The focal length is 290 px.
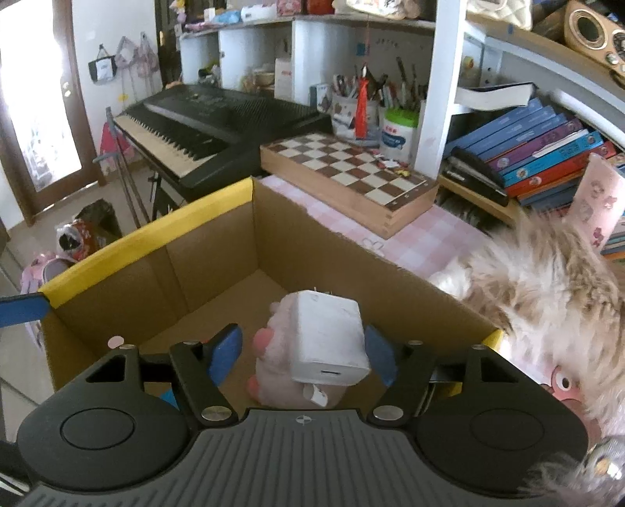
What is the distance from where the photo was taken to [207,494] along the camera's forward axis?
3.4 centimetres

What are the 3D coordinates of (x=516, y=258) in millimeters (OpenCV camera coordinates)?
(236, -1, 259)

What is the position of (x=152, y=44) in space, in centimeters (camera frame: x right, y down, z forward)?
(-117.4, -169.7, 159.8)

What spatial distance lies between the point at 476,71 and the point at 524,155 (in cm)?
24.2

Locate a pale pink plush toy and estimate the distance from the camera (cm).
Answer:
[274, 374], 17.2 cm

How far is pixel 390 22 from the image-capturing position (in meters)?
0.372

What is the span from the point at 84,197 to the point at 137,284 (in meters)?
2.442

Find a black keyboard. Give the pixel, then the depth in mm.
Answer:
(203,125), 643 mm

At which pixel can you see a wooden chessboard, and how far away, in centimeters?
(348, 172), 42.0 centimeters

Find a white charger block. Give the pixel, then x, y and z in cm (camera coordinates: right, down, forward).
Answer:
(330, 341), at (1.2, 3.5, 12.1)

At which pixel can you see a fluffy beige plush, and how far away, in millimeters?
(547, 289), 226 millimeters

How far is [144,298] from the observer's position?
0.230 m

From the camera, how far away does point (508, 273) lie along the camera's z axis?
0.851ft

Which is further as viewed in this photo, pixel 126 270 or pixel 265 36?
pixel 265 36

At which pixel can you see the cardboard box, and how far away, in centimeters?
(219, 250), 27.1 centimeters

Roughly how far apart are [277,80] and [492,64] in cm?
58.7

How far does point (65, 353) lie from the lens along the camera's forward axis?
14.6 cm

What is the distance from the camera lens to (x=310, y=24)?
552 mm

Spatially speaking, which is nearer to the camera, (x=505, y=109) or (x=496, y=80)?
(x=505, y=109)

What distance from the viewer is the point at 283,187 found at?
469mm

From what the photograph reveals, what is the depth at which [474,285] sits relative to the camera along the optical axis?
0.282 meters

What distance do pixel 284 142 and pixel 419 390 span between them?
0.508 metres

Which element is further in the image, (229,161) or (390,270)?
(229,161)
